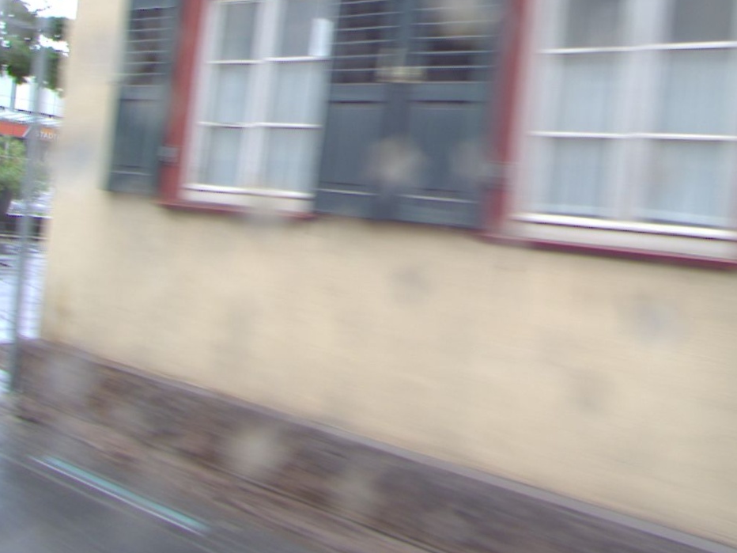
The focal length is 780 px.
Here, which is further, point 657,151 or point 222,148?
point 222,148

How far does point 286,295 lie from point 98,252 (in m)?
1.44

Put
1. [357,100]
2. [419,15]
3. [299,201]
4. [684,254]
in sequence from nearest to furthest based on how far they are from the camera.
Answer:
[684,254]
[419,15]
[357,100]
[299,201]

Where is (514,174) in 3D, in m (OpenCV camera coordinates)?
(0.57, -0.38, 3.00)

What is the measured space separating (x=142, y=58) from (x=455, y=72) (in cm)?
198

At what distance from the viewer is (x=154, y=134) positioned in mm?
4145

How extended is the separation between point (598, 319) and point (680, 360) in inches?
12.4

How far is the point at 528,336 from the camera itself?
114 inches

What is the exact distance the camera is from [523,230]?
3.05 meters

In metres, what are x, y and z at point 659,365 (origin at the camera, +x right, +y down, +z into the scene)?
(0.99, 0.29, 2.58)

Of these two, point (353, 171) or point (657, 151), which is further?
point (353, 171)

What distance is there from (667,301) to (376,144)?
4.45 feet

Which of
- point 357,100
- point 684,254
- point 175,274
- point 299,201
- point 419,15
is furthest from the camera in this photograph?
point 175,274

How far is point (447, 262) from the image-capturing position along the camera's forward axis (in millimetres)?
3135

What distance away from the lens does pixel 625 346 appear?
8.71 feet

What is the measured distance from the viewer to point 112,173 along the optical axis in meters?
4.37

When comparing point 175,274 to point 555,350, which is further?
point 175,274

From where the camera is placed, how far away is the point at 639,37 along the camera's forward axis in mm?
2754

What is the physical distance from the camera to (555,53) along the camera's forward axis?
2977 millimetres

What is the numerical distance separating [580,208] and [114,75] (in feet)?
9.30

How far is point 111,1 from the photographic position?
4.52 meters

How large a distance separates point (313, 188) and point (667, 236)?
1557mm

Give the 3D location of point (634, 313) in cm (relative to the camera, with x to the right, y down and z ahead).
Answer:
(93, 13, 266)
